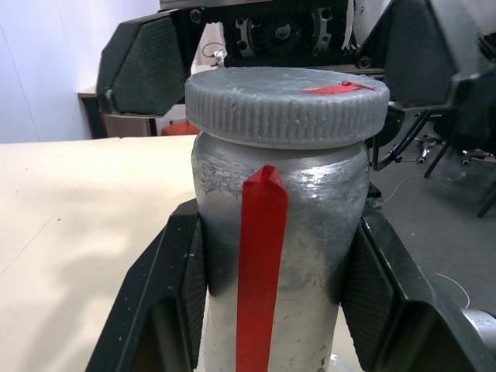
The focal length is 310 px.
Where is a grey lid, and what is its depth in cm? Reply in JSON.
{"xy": [256, 106], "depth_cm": 5.7}
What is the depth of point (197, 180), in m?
0.073
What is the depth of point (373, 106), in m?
0.061
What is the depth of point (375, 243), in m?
0.068
